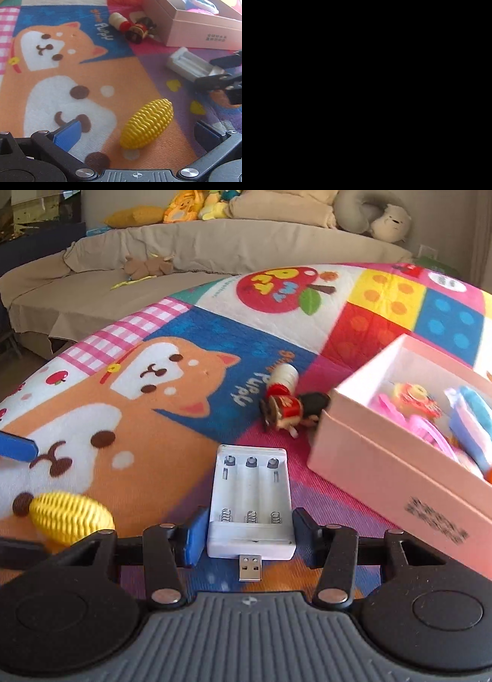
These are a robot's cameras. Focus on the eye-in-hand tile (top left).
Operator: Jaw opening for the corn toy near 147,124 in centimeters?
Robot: Roughly 3.1 cm
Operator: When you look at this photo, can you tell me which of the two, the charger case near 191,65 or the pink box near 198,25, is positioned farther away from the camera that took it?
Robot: The pink box
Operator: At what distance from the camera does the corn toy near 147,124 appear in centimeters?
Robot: Roughly 15.4 cm
